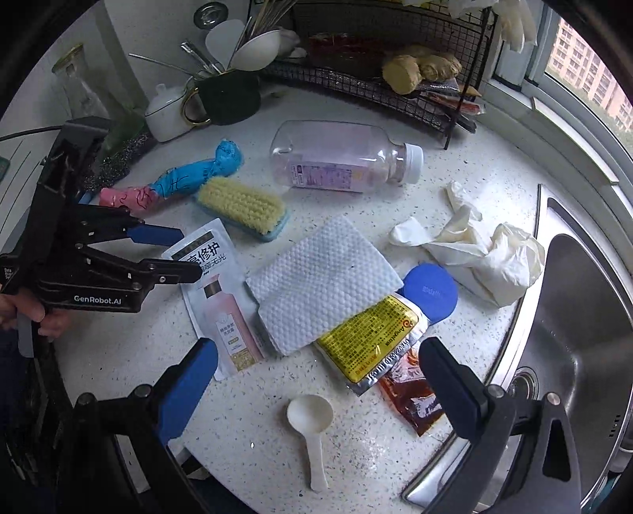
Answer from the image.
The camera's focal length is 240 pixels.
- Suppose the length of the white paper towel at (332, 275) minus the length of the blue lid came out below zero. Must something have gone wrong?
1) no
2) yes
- 2) yes
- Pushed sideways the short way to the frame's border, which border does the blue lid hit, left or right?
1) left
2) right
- 2) right
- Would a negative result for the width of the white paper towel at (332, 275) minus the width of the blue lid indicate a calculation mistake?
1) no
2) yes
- 2) yes
